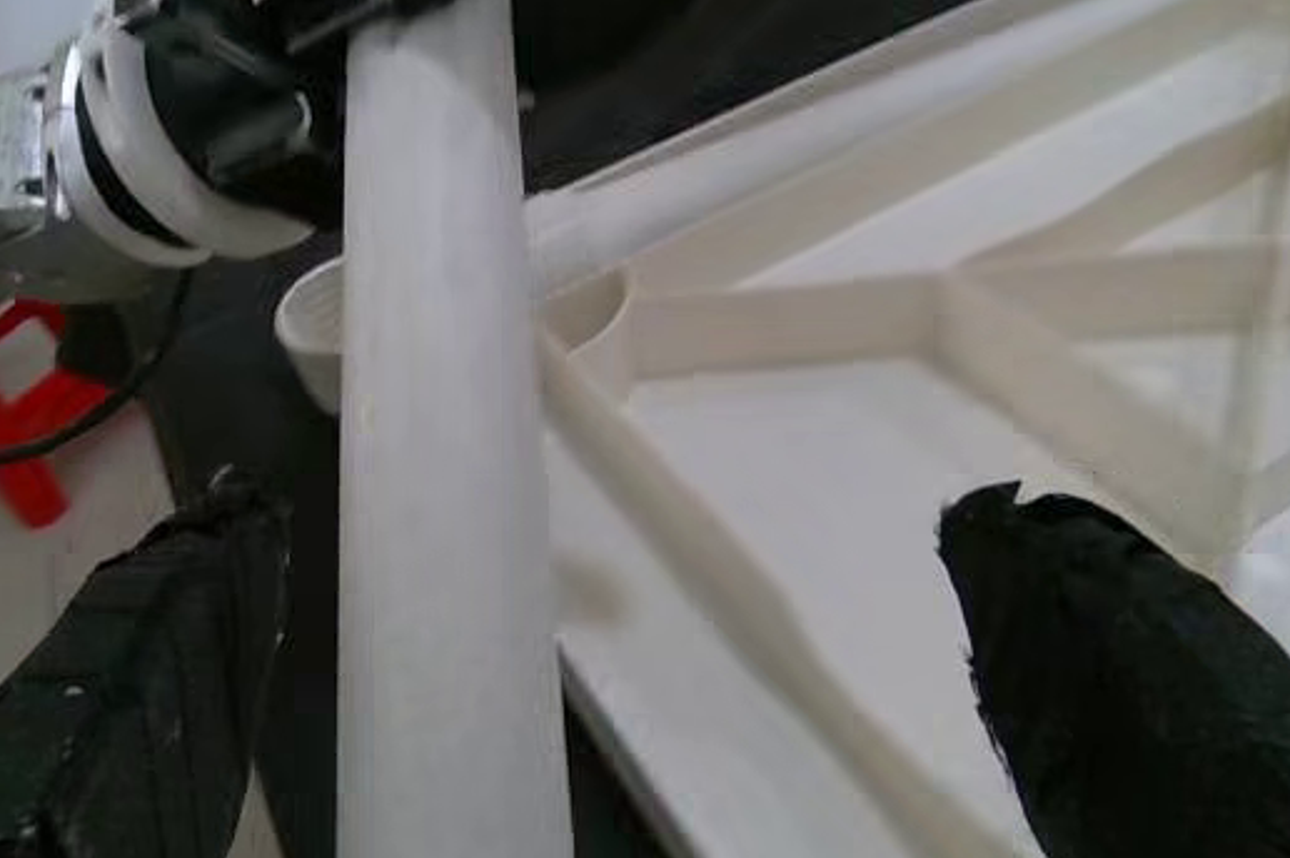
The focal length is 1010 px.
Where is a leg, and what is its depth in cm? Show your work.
Location: (447, 587)
Edge pixels: (340, 507), (547, 507)
Size in pixels = 547 - 340 = 207 px
Real size ≈ 3.0 cm
Depth = focal length × real size / size in pixels = 1010 × 3.0 / 207 = 14.6 cm
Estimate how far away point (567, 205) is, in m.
0.342
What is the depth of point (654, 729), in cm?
24.0
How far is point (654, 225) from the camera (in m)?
0.345
